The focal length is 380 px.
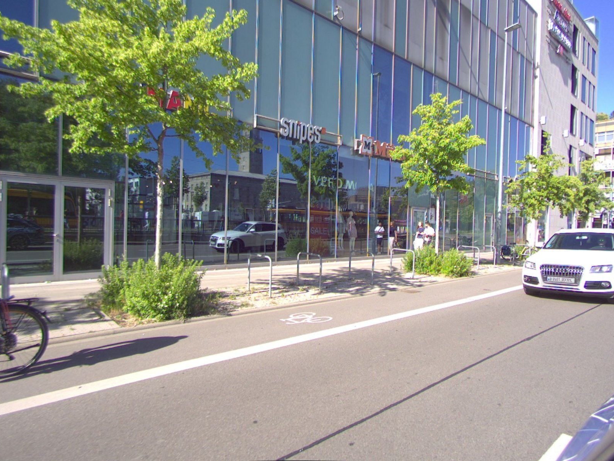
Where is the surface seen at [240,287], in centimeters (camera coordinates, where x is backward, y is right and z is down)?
(-887, -154, 127)

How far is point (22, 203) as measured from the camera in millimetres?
8408

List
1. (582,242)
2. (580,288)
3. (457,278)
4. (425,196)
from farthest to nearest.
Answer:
(425,196) → (457,278) → (582,242) → (580,288)

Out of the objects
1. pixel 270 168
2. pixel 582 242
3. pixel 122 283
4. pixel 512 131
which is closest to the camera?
pixel 122 283

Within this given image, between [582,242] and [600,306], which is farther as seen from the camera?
[582,242]

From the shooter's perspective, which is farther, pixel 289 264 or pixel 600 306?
pixel 289 264

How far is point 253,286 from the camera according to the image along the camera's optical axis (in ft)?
29.7

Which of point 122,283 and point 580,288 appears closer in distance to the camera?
point 122,283

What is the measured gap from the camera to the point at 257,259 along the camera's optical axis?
616 inches

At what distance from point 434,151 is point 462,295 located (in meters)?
6.15

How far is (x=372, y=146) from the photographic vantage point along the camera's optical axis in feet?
52.8

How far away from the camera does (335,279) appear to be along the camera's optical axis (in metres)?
10.7

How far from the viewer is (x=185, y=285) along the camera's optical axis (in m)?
6.40

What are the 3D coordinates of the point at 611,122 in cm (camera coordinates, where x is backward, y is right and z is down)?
(-7002, 5505, -1876)

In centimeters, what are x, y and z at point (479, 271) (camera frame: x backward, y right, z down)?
(-1376, 613, 140)

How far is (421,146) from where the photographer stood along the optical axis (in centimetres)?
1277

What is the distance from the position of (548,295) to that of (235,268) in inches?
332

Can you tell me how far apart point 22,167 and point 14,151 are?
361mm

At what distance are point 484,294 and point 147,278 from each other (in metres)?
7.46

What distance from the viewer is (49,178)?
28.7 feet

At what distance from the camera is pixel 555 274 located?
8.77 meters

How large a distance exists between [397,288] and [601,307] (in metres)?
4.16

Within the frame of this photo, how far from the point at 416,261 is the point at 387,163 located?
5.42m
